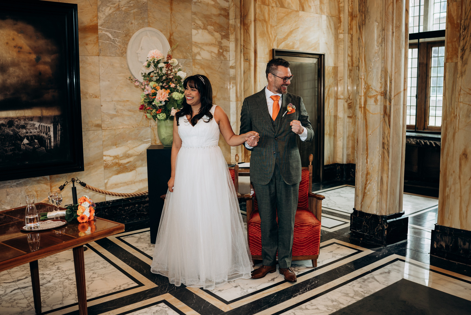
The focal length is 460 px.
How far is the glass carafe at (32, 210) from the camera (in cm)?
280.8
